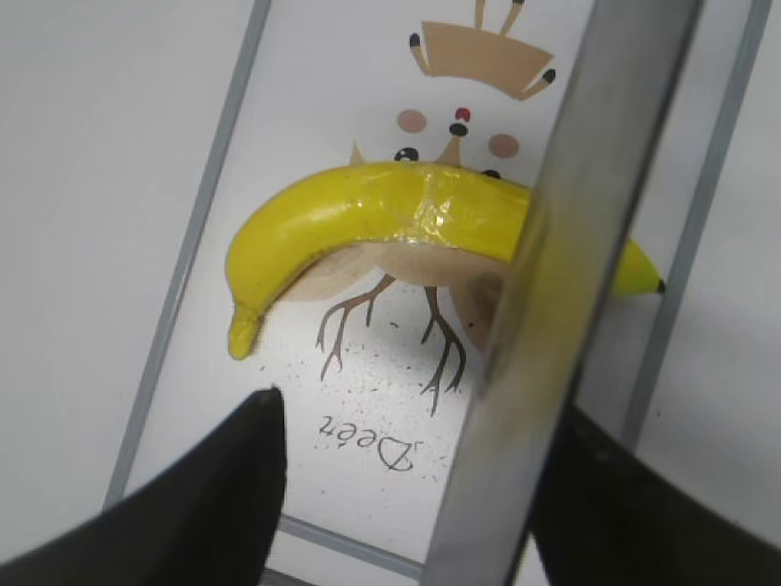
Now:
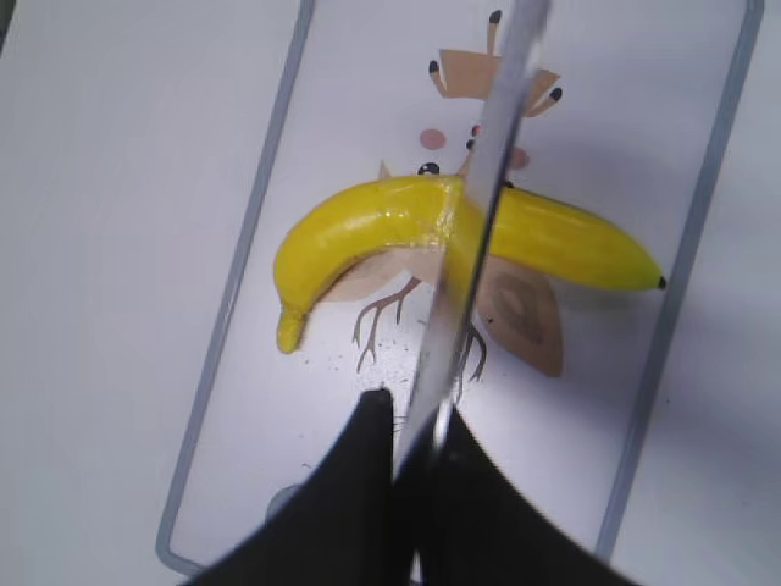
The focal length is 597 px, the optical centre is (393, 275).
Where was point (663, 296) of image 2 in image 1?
[660, 300]
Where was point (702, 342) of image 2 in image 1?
[698, 352]
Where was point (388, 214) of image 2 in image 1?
[360, 204]
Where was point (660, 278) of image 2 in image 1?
[660, 282]
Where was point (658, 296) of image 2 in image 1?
[655, 300]
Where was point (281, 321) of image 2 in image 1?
[233, 323]
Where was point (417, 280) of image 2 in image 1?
[391, 278]
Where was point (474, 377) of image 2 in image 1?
[450, 387]
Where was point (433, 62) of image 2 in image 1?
[414, 35]
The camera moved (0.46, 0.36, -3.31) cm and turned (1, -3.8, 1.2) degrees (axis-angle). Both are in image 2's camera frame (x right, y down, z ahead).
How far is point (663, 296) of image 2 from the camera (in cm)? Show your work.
In image 1: (660, 300)
Lens distortion: small
With the camera's turn undone = (660, 300) rotated by (-1, 3.8, -1.2) degrees = (710, 305)
Parallax in x = 710 - 663 = 47 px
Pixels from centre = 710 - 393 = 317 px
Depth = (focal length × move right - pixels from centre × move ahead) / parallax = (597 × 0.46 - 317 × (-3.31)) / 47 = (274.62 - (-1049.27)) / 47 = 1323.89 / 47 = 28.2 cm
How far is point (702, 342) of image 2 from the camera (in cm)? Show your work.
In image 1: (698, 352)
Lens distortion: small
With the camera's turn undone = (698, 352) rotated by (-1, 3.8, -1.2) degrees = (752, 359)
Parallax in x = 752 - 702 = 50 px
Pixels from centre = 752 - 393 = 359 px
Depth = (focal length × move right - pixels from centre × move ahead) / parallax = (597 × 0.46 - 359 × (-3.31)) / 50 = (274.62 - (-1188.29)) / 50 = 1462.91 / 50 = 29.3 cm
